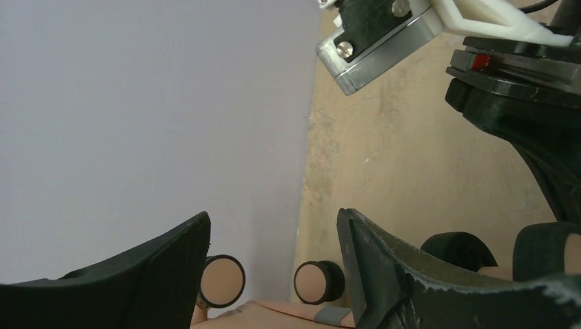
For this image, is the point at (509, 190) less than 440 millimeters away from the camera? Yes
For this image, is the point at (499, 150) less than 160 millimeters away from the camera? No
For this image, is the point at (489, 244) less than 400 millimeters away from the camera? Yes
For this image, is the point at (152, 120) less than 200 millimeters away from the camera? No
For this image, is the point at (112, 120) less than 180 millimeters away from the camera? No
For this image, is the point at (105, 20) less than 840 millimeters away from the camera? Yes
